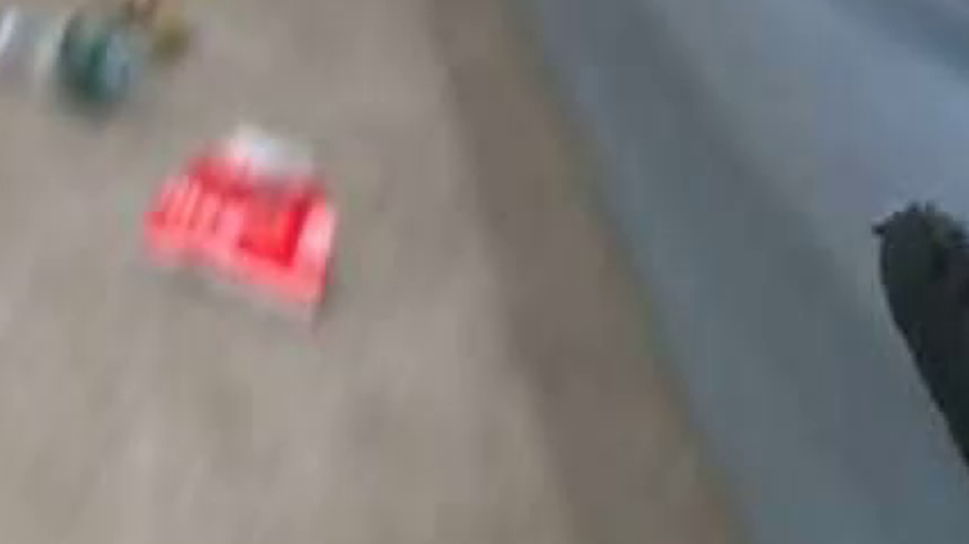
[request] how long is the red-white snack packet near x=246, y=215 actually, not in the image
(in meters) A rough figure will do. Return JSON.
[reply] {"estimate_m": 0.15}
